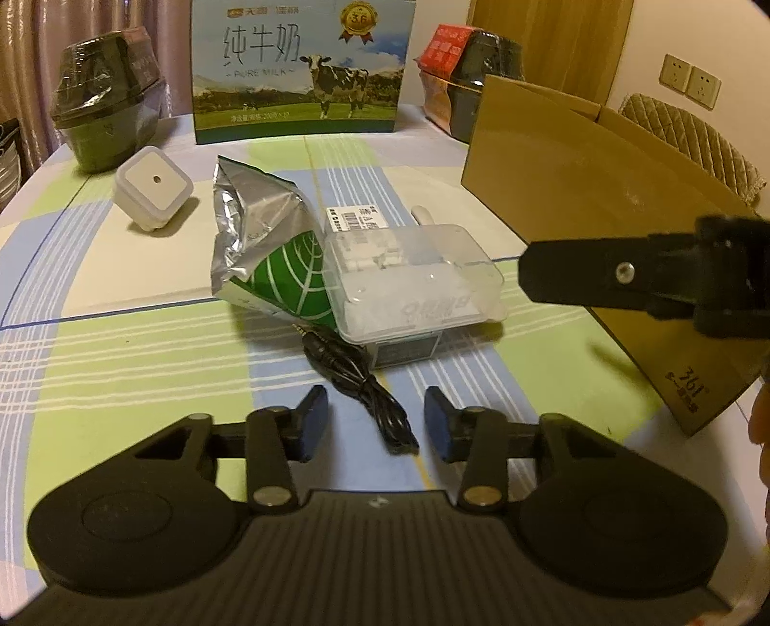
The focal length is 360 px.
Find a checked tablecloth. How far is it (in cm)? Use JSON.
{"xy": [145, 366], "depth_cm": 17.2}
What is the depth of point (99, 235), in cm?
24.4
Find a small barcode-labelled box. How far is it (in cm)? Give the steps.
Location: (359, 219)
Edges: (328, 220), (382, 215)
Span in pixels = sqrt((382 - 328)^2 + (220 - 215)^2) = 54 px
Real span: about 4.0 cm
Depth = focal length * real span / span in pixels = 360 * 4.0 / 54 = 26.7 cm
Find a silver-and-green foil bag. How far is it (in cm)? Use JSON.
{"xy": [270, 251], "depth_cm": 18.0}
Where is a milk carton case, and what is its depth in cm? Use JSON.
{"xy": [299, 68], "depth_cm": 35.9}
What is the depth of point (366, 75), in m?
0.39
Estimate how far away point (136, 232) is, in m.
0.25
